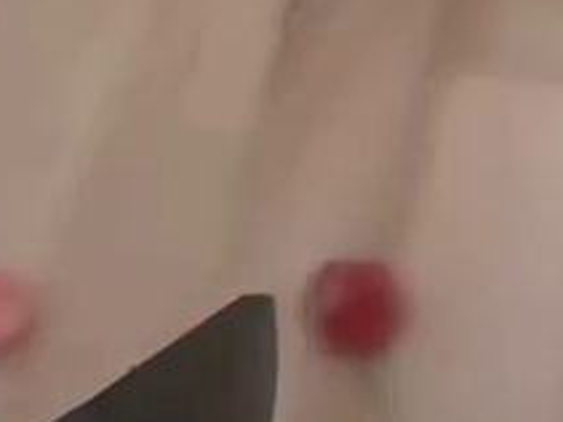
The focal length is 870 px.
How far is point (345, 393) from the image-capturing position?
0.682 ft

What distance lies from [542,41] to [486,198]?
0.158 ft

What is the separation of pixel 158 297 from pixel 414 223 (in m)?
0.07

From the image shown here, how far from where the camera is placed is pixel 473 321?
0.20m

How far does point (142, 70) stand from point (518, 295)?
0.13m

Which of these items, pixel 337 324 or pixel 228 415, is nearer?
pixel 228 415

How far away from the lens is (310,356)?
0.701 feet

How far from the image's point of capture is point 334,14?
0.25 meters

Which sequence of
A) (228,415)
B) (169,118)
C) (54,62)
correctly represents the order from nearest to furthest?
(228,415) → (169,118) → (54,62)

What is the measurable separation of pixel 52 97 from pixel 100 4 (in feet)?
0.11

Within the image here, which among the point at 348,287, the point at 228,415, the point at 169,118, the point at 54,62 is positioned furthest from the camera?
the point at 54,62

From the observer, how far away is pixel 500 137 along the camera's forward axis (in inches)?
8.66

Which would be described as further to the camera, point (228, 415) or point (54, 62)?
point (54, 62)

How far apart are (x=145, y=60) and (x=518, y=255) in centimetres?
12.6

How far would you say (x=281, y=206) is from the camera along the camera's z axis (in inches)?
9.11

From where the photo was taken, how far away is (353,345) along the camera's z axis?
0.21m

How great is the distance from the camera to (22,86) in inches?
10.75

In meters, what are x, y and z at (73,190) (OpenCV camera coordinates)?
(-0.058, -0.006, 0.253)

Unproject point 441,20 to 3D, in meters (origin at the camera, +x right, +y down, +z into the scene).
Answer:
(0.045, -0.054, 0.238)

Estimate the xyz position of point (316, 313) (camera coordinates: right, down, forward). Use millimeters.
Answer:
(9, 25, 210)

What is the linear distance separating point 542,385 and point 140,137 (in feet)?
0.43

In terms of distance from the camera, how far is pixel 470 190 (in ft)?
0.71

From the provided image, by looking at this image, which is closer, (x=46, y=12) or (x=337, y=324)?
(x=337, y=324)
